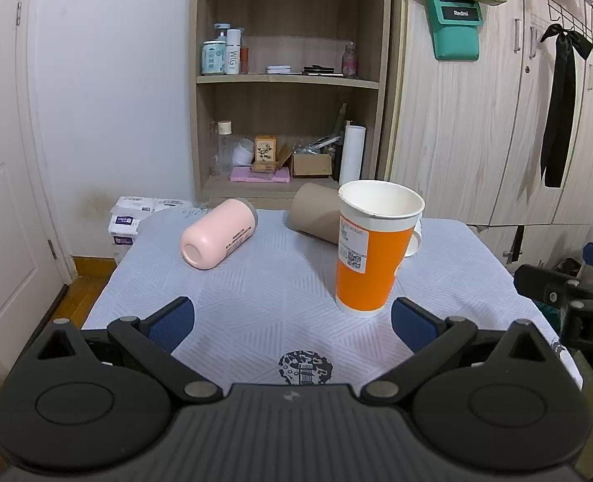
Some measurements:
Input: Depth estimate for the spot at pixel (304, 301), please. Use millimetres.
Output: It's about 349mm away.
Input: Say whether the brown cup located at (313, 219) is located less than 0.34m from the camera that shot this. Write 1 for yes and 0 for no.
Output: 0
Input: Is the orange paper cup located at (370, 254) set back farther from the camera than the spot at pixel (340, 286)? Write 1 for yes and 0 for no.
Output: 0
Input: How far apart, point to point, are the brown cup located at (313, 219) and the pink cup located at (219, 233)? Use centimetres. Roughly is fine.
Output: My estimate is 14cm.
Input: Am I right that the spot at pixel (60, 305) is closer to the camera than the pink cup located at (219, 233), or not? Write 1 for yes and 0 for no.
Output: 0
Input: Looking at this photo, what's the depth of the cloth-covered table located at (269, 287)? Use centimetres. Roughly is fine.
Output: 37cm, roughly.
